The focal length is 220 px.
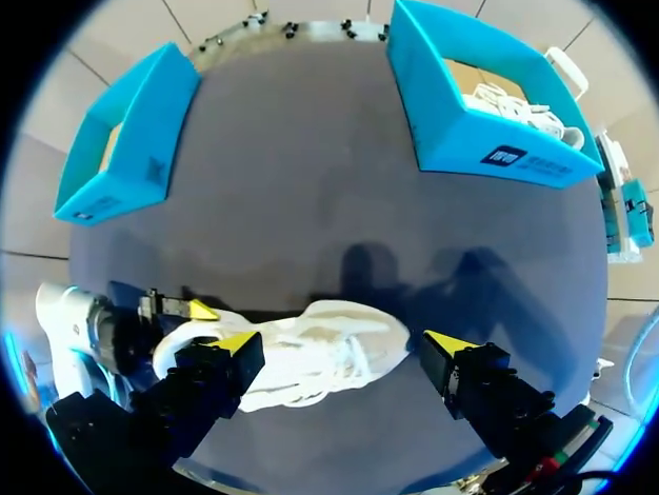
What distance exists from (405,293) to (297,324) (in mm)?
142

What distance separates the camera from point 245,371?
8.5 cm

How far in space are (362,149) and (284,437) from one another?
459 mm

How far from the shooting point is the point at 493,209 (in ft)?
0.882

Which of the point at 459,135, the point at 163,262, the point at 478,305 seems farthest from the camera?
the point at 163,262

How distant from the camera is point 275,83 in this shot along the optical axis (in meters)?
0.309

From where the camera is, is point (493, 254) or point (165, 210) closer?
point (493, 254)

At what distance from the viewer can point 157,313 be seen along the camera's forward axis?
20.6cm

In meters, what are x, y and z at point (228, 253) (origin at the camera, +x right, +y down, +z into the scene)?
(-0.139, 0.007, 0.284)

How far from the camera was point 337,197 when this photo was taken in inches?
11.12

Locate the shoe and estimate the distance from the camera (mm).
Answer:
[308, 357], 179 mm

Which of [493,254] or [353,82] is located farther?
[353,82]

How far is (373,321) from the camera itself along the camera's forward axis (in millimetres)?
216

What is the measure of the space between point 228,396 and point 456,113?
257 mm

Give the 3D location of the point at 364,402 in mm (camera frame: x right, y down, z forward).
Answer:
(46, 219, 254)

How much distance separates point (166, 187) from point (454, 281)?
1.559ft

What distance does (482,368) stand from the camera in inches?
2.59

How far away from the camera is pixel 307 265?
0.276m
